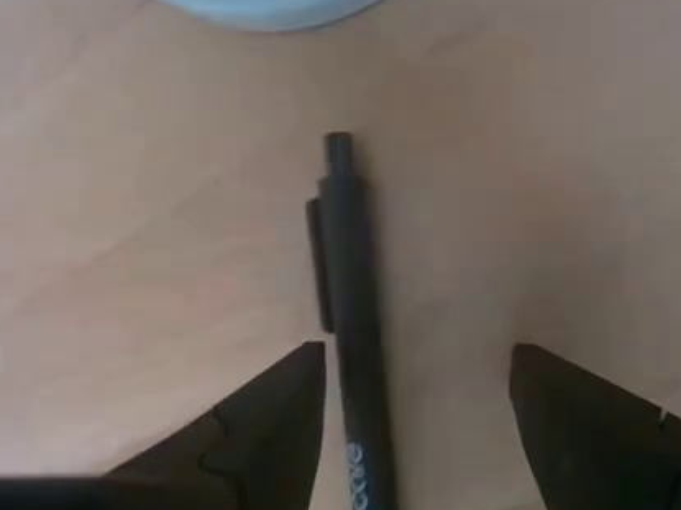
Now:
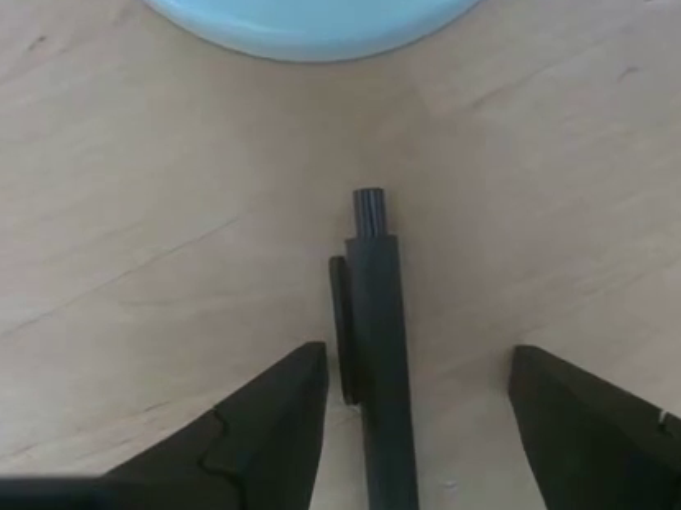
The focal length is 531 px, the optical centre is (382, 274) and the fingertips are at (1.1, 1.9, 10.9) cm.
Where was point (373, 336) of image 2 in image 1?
[345, 273]
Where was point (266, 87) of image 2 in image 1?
[259, 55]
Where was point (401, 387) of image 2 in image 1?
[372, 316]
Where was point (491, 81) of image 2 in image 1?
[462, 19]
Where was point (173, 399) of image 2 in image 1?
[200, 338]
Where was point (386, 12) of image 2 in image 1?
out of view
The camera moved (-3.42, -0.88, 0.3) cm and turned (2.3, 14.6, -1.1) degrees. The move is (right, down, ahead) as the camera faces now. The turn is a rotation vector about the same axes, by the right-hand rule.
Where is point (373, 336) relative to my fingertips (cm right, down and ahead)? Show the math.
Match in image 1: (345, 273)
Lens distortion: small
Without the rotation = (345, 273) rotated by (-2.3, -14.6, 1.1) degrees = (203, 293)
Shift in x = 203 - 373 = -170 px
Pixels from centre = 203 - 382 = -179 px
Depth = (focal length * move right - pixels from centre * move ahead) / shift = (531 * (-3.42) - (-179) * 0.3) / (-170) = (-1816.02 - (-53.7)) / (-170) = -1762.32 / (-170) = 10.4 cm
Right of the camera = (x - centre x) * depth / focal length = (373 - 382) * 10.4 / 531 = -0.2 cm
Down from the camera = (y - centre y) * depth / focal length = (336 - 274) * 10.4 / 531 = 1.2 cm
From the fingertips = (right, down, depth) - fingertips = (-0.2, 1.2, 10.4) - (1.1, 1.9, 10.9) = (-1.3, -0.7, -0.5) cm
Would the fingertips close on that exact spot? yes
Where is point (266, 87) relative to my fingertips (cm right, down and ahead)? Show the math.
Match in image 1: (259, 55)
Lens distortion: small
Without the rotation = (259, 55) rotated by (-2.3, -14.6, 1.1) degrees = (112, 56)
Shift in x = 112 - 266 = -154 px
Pixels from centre = 112 - 382 = -270 px
Depth = (focal length * move right - pixels from centre * move ahead) / shift = (531 * (-3.42) - (-270) * 0.3) / (-154) = (-1816.02 - (-81)) / (-154) = -1735.02 / (-154) = 11.3 cm
Right of the camera = (x - centre x) * depth / focal length = (266 - 382) * 11.3 / 531 = -2.5 cm
Down from the camera = (y - centre y) * depth / focal length = (87 - 274) * 11.3 / 531 = -4.0 cm
From the fingertips = (right, down, depth) - fingertips = (-2.5, -4.0, 11.3) - (1.1, 1.9, 10.9) = (-3.6, -5.9, 0.4) cm
Would the fingertips close on that exact spot? no
